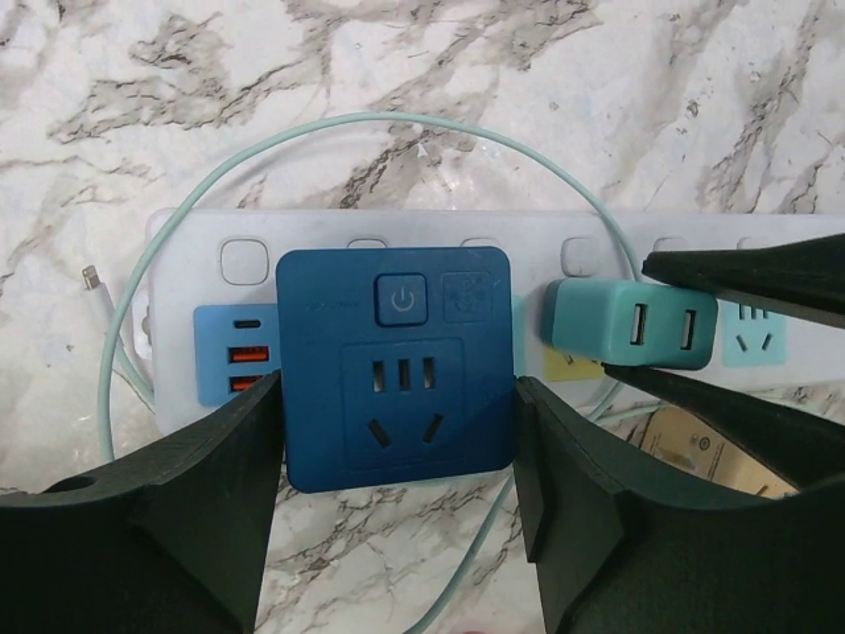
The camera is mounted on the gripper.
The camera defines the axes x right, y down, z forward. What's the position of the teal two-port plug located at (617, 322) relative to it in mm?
(57, 0, 154)
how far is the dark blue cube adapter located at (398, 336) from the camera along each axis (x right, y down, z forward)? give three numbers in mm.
(-7, 3, 127)
